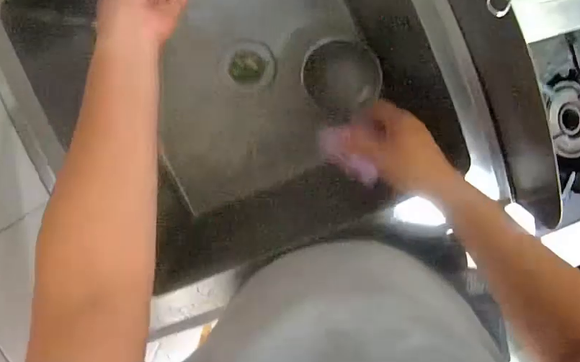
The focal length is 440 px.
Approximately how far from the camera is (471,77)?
1.767 ft

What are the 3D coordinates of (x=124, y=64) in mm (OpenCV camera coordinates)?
(-154, -117, 397)

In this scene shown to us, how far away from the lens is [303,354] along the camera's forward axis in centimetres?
27.5

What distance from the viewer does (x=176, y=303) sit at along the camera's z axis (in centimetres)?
61.7

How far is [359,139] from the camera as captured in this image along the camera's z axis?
533 millimetres

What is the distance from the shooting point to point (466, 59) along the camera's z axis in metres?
0.53

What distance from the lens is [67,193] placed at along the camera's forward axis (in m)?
0.33

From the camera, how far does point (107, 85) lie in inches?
15.01

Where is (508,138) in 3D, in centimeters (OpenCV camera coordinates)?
(29.9, -6.8, 55.4)

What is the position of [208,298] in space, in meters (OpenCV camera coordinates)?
(-0.117, 0.169, 0.617)

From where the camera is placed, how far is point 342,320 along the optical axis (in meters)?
0.30

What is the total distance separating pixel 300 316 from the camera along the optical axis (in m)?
0.32
